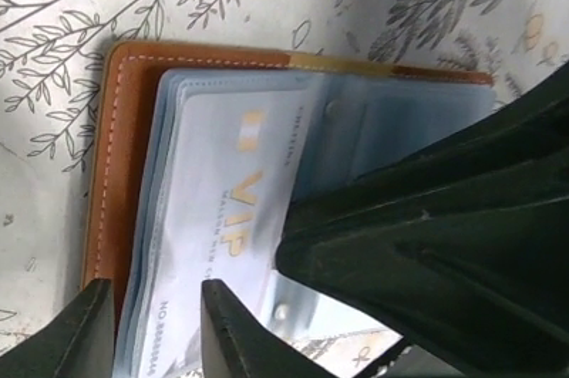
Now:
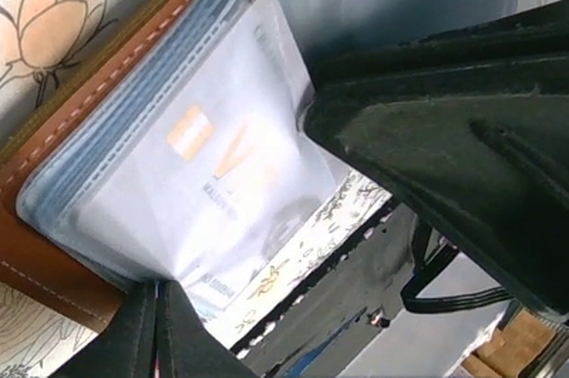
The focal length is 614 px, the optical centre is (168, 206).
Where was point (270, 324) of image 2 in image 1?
[382, 369]
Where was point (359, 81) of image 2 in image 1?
moved
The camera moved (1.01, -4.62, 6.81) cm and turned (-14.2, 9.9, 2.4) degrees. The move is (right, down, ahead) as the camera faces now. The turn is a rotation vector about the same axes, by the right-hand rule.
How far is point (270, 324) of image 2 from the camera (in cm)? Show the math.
In image 1: (382, 369)
Lens distortion: small
Without the rotation = (382, 369) rotated by (14.2, -9.9, -2.4) degrees = (267, 203)
Disparity in y = 203 − 324 = -121 px
Pixels from centre = 203 − 206 = -3 px
Depth = (focal length × move down − pixels from centre × move ahead) ÷ disparity = (614 × (-4.62) − (-3) × 6.81) ÷ (-121) = (-2836.68 − (-20.43)) ÷ (-121) = -2816.25 ÷ (-121) = 23.3 cm
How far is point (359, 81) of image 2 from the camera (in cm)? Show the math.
In image 1: it moved, so can't triangulate
Estimated depth ≈ 13.5 cm
